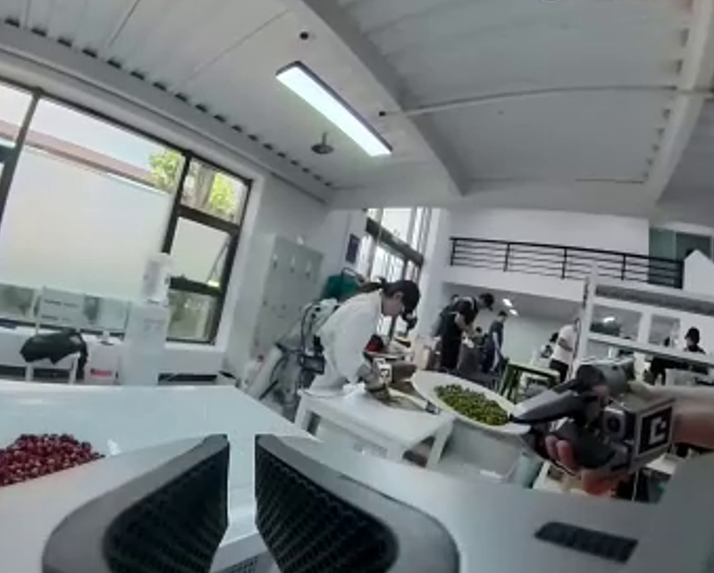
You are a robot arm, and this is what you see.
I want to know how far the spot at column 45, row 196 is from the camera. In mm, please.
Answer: About 1886mm.
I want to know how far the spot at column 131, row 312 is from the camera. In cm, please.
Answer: About 233.2cm.
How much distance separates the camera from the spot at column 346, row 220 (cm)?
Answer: About 526.6cm.
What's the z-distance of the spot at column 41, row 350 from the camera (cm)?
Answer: About 146.4cm.
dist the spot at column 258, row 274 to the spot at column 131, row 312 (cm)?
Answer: About 149.9cm.
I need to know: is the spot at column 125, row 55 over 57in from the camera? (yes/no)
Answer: Yes.
